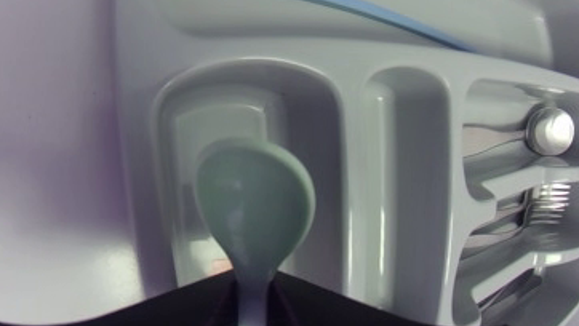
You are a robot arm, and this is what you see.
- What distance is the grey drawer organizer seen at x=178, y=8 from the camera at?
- ~12.5 cm
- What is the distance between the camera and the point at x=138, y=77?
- ~9.4 cm
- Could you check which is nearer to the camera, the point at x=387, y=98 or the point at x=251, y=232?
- the point at x=251, y=232
